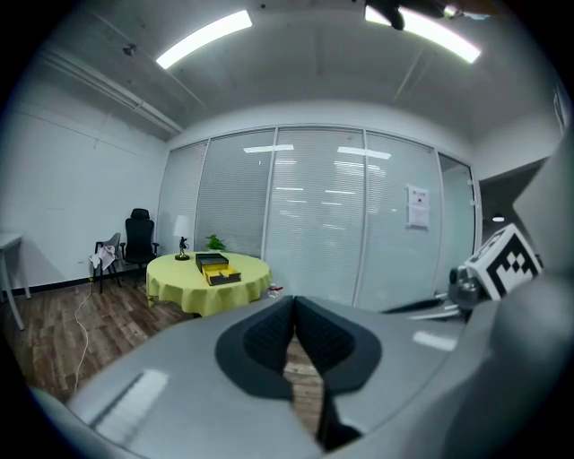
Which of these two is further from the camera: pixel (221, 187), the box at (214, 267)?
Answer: pixel (221, 187)
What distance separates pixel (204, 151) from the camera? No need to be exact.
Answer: 174 cm
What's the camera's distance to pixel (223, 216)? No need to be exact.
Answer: 164 cm
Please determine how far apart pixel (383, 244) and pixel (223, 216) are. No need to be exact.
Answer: 194 cm
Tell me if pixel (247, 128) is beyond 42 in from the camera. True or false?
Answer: true
